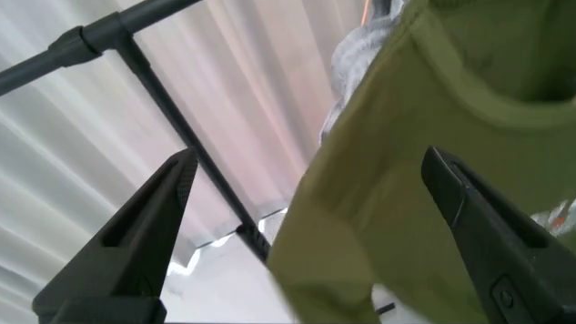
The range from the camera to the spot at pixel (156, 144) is 1186 mm.
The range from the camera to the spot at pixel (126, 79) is 1003 mm.
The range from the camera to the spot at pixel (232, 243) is 1574 mm.
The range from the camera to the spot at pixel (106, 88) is 1016 mm.
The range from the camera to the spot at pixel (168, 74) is 1086 mm.
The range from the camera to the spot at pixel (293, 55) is 1142 mm.
